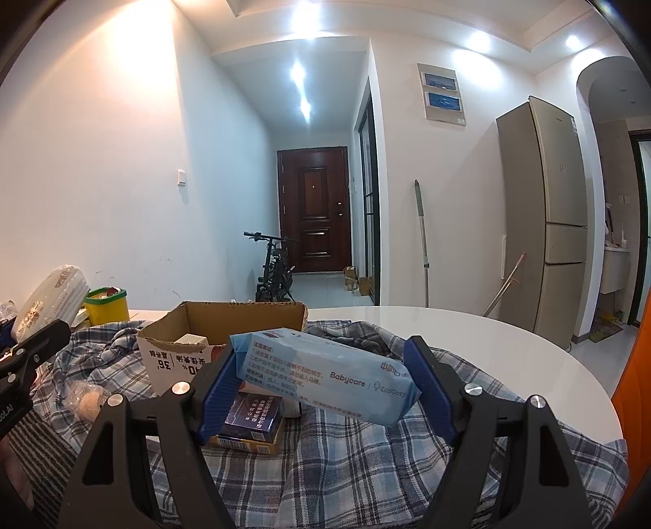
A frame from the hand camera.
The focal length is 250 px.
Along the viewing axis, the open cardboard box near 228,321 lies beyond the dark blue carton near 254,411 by 6.0 in.
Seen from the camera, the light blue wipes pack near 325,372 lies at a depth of 3.5 in.
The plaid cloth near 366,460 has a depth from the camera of 6.6 in.
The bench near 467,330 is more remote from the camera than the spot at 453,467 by 15.2 in.
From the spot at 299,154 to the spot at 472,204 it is 127.1 in.
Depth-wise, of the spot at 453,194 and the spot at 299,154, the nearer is the spot at 453,194.
